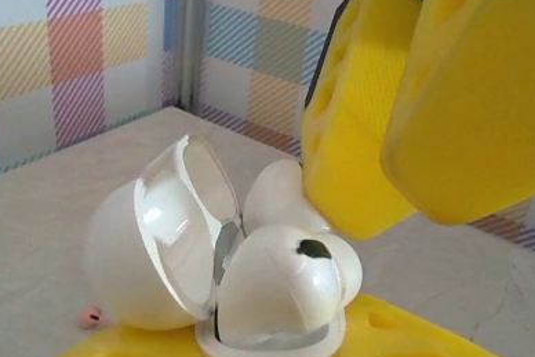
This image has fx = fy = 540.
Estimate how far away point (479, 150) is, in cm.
7.2
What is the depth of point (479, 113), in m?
0.070
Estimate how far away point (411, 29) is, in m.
0.121
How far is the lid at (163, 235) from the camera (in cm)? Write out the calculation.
Actual span: about 2.0 cm
Edges: (124, 186), (213, 297)
Span in pixels = sqrt((213 - 124)^2 + (297 - 186)^2) = 142 px
Depth = focal length * actual span / span in pixels = 540 * 2.0 / 142 = 7.6 cm
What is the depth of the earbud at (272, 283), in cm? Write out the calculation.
Actual span: about 1.7 cm
Edges: (217, 297), (337, 268)
Span in pixels = sqrt((337 - 217)^2 + (297 - 268)^2) = 123 px
Depth = focal length * actual span / span in pixels = 540 * 1.7 / 123 = 7.5 cm
